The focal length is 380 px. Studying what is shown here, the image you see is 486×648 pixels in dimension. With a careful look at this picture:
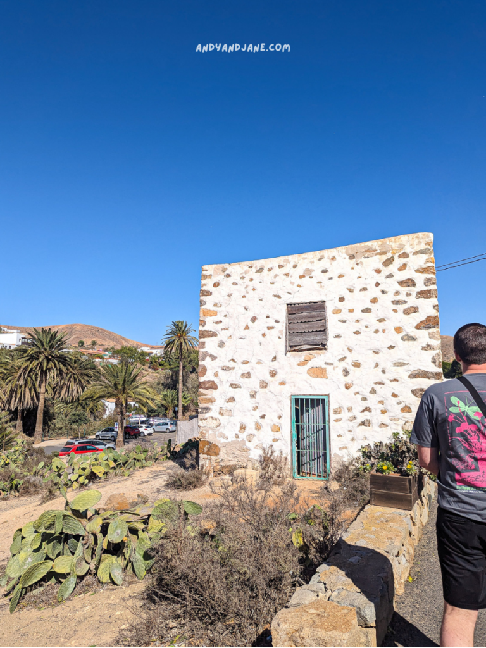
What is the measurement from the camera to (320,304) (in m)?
6.85

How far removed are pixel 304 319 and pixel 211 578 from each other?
4.84 meters

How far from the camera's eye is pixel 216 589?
2605mm

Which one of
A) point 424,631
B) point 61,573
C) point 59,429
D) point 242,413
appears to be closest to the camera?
point 424,631

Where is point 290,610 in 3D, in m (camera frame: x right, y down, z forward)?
(0.27, 1.63, 2.14)

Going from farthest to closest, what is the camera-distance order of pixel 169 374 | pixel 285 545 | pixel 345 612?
pixel 169 374 > pixel 285 545 > pixel 345 612

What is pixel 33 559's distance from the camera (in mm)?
3656

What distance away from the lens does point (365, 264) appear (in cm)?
661

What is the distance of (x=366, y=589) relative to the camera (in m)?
2.34

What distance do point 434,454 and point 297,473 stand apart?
17.2ft

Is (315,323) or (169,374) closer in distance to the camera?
(315,323)

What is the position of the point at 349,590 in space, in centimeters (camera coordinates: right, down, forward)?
(66, 164, 232)

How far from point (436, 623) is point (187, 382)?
37071 mm

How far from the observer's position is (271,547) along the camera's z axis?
2820mm

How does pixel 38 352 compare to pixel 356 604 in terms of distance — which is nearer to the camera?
pixel 356 604

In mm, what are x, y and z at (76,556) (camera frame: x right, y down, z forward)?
(-1614, 2260, 3668)

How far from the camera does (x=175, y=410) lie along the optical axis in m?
36.7

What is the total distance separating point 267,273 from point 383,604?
5.69 meters

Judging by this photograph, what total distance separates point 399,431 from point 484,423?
4.69 metres

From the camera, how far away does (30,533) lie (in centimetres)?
386

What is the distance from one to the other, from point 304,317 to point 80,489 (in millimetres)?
5810

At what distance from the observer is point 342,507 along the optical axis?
479 centimetres

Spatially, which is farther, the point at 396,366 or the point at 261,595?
the point at 396,366
